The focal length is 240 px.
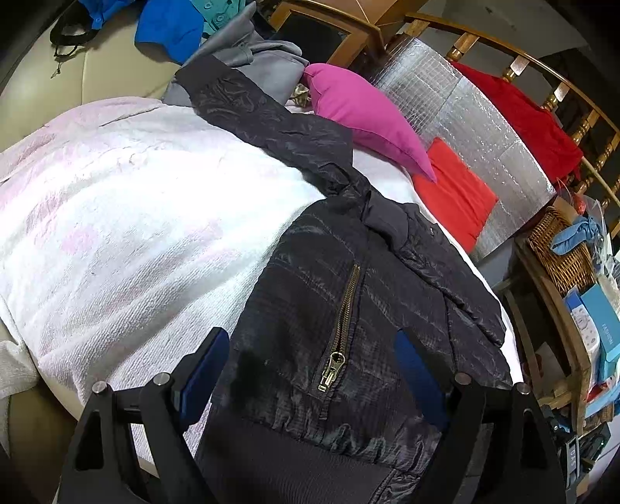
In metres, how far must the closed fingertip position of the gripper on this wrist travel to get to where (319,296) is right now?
0.060

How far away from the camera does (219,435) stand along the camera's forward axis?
0.102 m

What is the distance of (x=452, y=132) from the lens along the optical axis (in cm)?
75.7

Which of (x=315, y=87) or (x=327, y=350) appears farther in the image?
(x=315, y=87)

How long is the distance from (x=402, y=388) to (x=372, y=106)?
51.4 cm

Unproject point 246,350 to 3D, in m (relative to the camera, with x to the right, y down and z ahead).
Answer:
(-0.039, 0.052, 0.136)

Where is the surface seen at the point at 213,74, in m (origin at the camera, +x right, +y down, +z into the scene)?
(-0.187, -0.371, 0.321)

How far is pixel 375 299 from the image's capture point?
8.97 inches

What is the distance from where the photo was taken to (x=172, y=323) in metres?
0.140

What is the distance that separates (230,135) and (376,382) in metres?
0.393

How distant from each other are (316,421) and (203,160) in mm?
290

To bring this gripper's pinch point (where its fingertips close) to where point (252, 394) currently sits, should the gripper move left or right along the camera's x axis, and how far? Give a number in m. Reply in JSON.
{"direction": "left", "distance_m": 0.033}

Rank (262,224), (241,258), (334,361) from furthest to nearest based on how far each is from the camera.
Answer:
1. (262,224)
2. (241,258)
3. (334,361)

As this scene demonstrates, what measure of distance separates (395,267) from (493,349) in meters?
0.284

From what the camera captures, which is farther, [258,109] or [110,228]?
[258,109]

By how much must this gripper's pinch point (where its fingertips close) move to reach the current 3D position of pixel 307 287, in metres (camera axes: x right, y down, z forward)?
(-0.002, -0.017, 0.057)

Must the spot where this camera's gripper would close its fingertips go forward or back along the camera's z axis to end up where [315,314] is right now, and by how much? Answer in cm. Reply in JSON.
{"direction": "forward", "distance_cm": 4.6}

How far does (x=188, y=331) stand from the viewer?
143mm

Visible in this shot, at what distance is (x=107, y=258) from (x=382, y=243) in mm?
325

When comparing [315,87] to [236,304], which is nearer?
[236,304]

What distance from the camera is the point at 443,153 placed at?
78.6cm

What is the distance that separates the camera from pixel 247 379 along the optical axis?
4.94 inches

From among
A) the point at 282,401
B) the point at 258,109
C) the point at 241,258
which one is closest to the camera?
the point at 282,401

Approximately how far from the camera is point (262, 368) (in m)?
0.133

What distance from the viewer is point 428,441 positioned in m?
0.141

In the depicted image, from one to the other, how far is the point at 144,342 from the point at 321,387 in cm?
12.1

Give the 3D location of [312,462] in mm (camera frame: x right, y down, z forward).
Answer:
(1, 124, 112)
